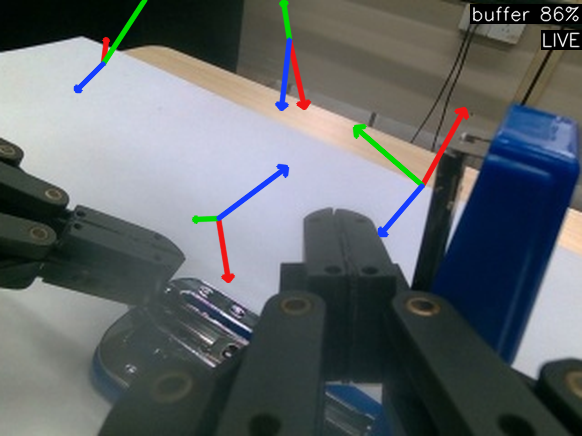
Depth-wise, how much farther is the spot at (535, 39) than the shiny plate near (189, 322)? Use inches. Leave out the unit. 36.6
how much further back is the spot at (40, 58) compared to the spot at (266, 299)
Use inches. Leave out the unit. 7.3
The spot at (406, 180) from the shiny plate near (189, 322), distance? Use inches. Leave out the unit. 8.0
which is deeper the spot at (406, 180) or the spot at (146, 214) spot at (406, 180)
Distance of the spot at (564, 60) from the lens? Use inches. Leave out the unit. 42.3
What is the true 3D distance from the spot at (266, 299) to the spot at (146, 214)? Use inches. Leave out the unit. 3.5
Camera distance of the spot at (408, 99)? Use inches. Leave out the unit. 51.3
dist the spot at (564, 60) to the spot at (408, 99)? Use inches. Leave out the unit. 17.3
